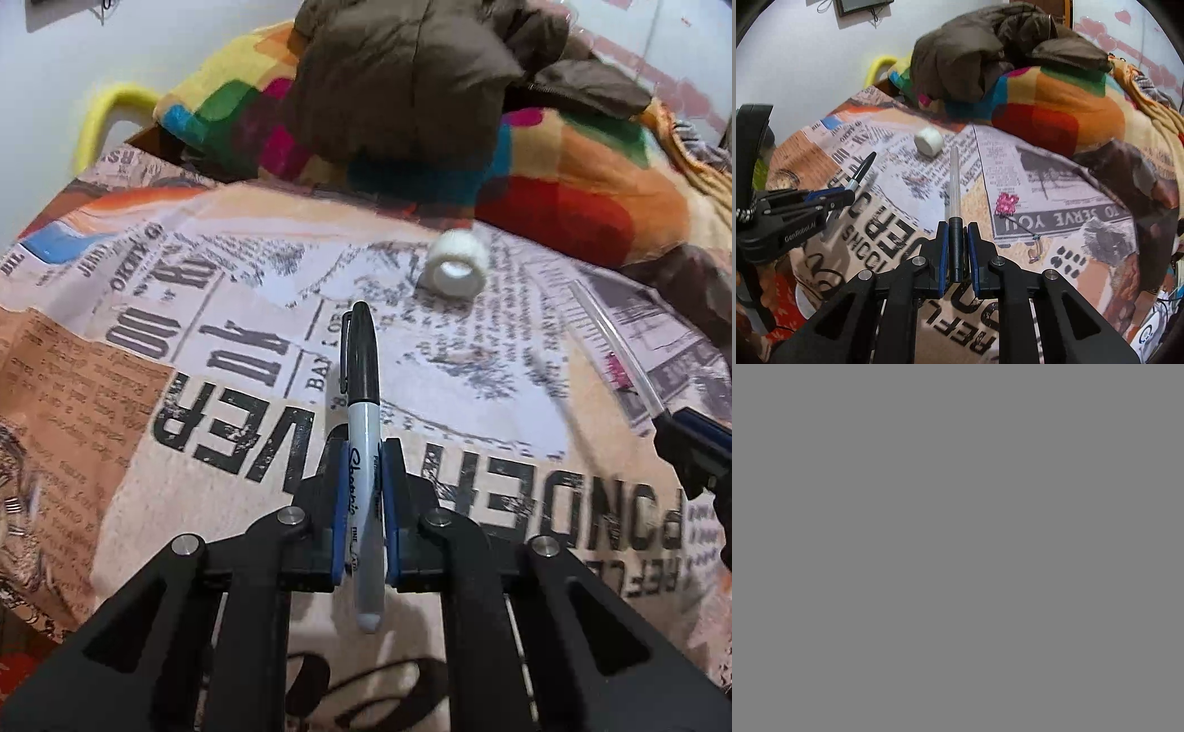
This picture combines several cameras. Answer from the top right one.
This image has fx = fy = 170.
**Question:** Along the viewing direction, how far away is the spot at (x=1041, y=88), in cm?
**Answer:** roughly 24.8 centimeters

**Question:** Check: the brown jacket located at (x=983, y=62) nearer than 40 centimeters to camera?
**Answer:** yes

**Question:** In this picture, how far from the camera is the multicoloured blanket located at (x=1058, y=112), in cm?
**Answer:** roughly 24.4 centimeters

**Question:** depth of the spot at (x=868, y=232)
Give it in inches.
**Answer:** roughly 7.1 inches

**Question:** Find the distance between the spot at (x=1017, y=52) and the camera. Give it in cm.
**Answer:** roughly 28.4 centimeters

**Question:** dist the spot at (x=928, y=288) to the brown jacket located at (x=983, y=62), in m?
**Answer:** roughly 0.301 meters

